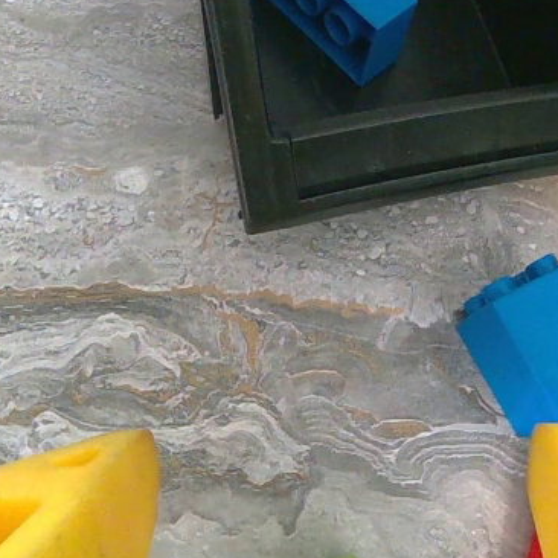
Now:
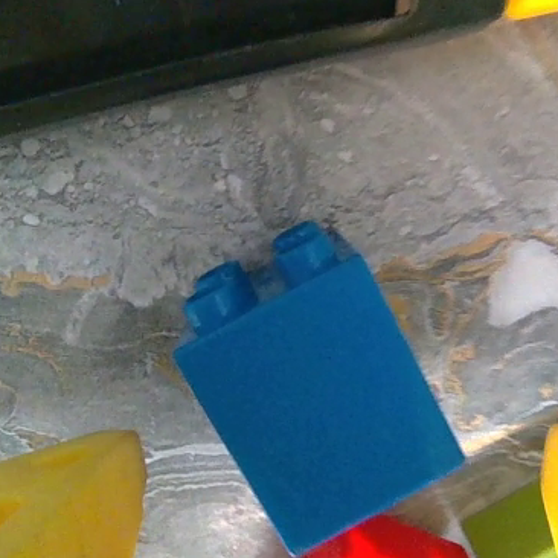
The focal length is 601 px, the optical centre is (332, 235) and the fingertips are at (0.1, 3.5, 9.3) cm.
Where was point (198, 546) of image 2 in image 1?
[463, 505]
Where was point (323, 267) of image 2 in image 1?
out of view
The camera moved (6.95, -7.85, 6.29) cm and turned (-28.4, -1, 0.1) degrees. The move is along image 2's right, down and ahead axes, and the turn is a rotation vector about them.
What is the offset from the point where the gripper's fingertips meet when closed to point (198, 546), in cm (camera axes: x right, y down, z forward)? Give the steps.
Match in image 1: (463, 505)
Lens distortion: small
Without the rotation = (463, 505) rotated by (28.4, 1, -0.1) degrees = (463, 191)
Parallax in y = 191 - 546 = -355 px
Pixels from centre = 191 - 235 = -44 px
Depth = (focal length * move down - pixels from centre * move ahead) / parallax = (601 * (-7.85) - (-44) * 6.29) / (-355) = (-4717.85 - (-276.76)) / (-355) = -4441.09 / (-355) = 12.5 cm
Right of the camera = (x - centre x) * depth / focal length = (198 - 332) * 12.5 / 601 = -2.8 cm
Down from the camera = (y - centre y) * depth / focal length = (546 - 235) * 12.5 / 601 = 6.5 cm
Offset = (right, down, depth) - fingertips = (-2.8, 6.5, 12.5) - (0.1, 3.5, 9.3) = (-2.9, 3.0, 3.2) cm
Is that point where the fingertips would close? no
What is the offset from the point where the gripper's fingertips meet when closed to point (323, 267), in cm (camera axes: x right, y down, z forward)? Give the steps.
Match in image 1: out of view, so can't triangulate
Depth: about 9.1 cm
Right of the camera = (x - centre x) * depth / focal length = (323 - 332) * 9.1 / 601 = -0.1 cm
Down from the camera = (y - centre y) * depth / focal length = (267 - 235) * 9.1 / 601 = 0.5 cm
Offset = (right, down, depth) - fingertips = (-0.1, 0.5, 9.1) - (0.1, 3.5, 9.3) = (-0.2, -3.0, -0.2) cm
Is that point where the fingertips would close? no
